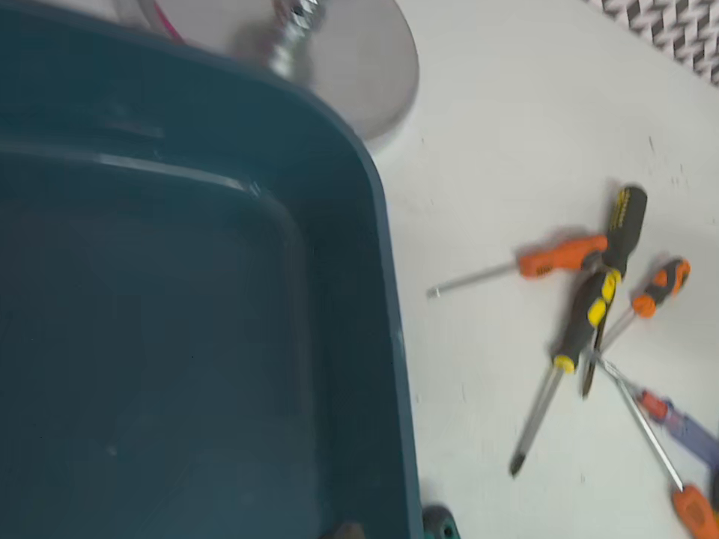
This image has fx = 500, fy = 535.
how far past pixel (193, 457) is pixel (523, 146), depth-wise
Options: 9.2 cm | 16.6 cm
16.6 cm
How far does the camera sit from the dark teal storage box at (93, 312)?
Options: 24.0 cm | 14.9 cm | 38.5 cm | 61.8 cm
24.0 cm
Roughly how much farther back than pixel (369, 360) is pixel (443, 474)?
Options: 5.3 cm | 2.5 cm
5.3 cm
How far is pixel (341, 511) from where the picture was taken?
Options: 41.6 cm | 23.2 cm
23.2 cm
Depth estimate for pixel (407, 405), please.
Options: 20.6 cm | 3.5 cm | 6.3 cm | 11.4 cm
20.6 cm
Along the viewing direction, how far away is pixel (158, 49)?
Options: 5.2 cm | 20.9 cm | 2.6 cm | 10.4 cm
20.9 cm
